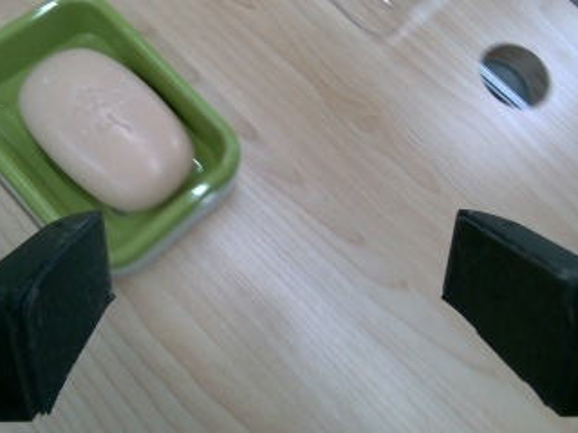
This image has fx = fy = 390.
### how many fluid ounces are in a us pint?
there are 16 us fluid ounces in a us pint.

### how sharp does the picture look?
it's a bit soft and slightly blurry.

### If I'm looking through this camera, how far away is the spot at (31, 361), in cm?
6.0

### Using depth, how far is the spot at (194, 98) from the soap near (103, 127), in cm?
4.4

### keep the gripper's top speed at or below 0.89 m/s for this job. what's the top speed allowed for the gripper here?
0.89 m/s

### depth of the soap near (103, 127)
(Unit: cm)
17.1

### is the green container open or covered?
it's open, with no lid on it.

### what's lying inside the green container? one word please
soap

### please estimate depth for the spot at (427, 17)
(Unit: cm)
26.6

